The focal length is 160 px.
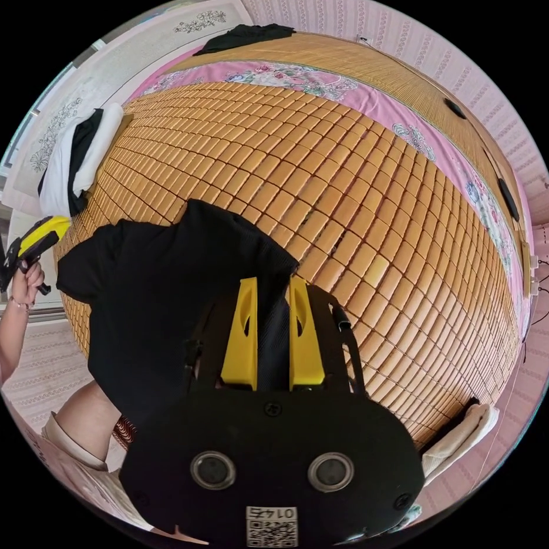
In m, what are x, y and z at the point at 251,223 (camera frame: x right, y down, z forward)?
(-0.025, -0.056, 0.175)

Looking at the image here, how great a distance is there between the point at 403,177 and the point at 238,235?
0.232 m

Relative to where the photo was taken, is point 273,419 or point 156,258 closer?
point 273,419

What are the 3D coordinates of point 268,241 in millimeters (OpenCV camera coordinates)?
(-6, -35, 170)

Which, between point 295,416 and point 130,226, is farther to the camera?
point 130,226

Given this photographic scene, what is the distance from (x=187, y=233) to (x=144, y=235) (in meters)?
0.077

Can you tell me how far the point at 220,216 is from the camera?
17.7cm

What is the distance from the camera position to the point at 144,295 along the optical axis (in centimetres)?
17.9

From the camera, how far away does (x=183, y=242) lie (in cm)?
18.2

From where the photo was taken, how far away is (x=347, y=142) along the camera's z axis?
0.170 meters

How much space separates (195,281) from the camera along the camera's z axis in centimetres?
17.7

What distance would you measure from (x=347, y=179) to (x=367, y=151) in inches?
2.65

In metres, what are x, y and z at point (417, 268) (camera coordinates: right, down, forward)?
(0.167, -0.009, 0.150)

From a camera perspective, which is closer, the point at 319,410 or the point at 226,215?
the point at 319,410

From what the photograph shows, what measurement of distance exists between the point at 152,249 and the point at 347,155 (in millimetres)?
284

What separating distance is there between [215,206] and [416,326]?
0.905 ft

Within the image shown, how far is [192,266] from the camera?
0.588ft

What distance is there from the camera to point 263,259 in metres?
0.170

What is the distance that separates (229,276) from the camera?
174 millimetres

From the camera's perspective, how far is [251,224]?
0.570 ft

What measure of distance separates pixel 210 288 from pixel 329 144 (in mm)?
235
